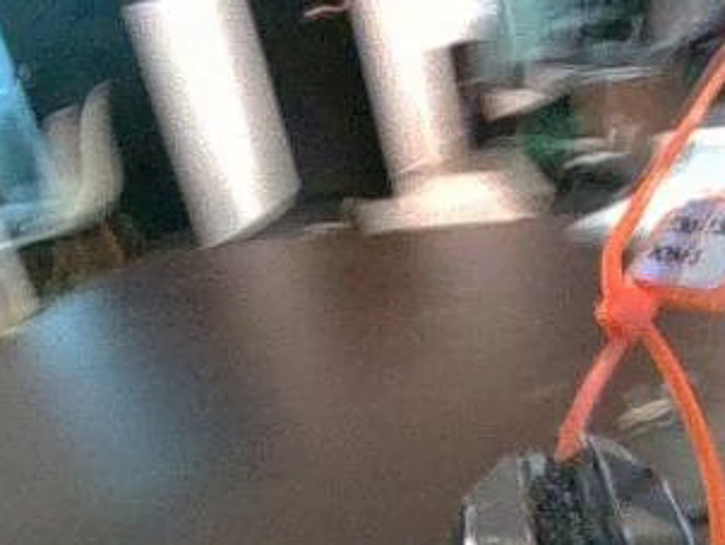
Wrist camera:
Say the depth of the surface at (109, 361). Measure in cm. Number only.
86.3

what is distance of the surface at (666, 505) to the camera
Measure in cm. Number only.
8.3

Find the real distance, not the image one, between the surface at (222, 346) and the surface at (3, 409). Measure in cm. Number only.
18.7

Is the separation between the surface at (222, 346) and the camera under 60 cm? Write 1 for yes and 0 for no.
0

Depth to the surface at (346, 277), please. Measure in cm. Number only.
89.0

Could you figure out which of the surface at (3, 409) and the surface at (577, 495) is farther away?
surface at (3, 409)

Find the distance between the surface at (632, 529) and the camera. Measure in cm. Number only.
8.0

